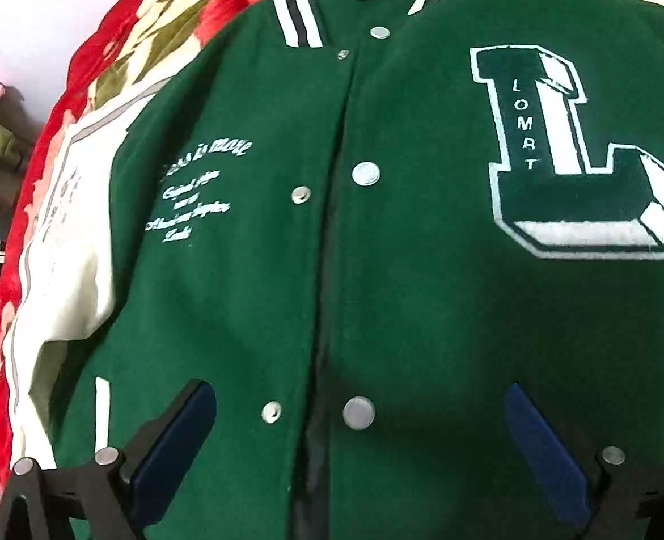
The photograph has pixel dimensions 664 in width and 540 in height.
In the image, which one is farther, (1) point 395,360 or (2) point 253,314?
(2) point 253,314

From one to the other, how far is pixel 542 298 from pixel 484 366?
0.04 metres

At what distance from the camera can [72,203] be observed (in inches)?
14.06

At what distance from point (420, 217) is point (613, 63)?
0.517 feet

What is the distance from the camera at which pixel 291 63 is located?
22.8 centimetres

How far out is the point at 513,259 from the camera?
137mm

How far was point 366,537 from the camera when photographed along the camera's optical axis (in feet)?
0.42

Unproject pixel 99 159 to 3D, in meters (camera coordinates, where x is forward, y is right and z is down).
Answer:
(0.351, -0.294, -0.138)

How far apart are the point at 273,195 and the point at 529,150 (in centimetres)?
14.2

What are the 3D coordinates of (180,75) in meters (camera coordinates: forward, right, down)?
(0.274, -0.149, -0.185)

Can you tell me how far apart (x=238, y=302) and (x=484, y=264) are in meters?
0.13

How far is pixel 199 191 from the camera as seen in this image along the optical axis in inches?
9.06

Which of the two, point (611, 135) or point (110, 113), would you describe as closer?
point (611, 135)

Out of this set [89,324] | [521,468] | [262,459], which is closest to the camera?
[521,468]

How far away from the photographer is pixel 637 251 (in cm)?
11.3

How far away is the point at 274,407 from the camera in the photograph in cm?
16.4

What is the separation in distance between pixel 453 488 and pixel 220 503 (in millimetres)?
129

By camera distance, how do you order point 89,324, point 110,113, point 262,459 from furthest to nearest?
point 110,113, point 89,324, point 262,459

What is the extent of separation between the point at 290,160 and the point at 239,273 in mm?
73

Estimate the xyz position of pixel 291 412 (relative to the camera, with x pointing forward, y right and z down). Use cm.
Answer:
(15.9, -2.0, 6.9)

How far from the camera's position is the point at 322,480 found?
148mm

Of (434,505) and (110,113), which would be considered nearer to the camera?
(434,505)

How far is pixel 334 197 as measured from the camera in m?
0.18
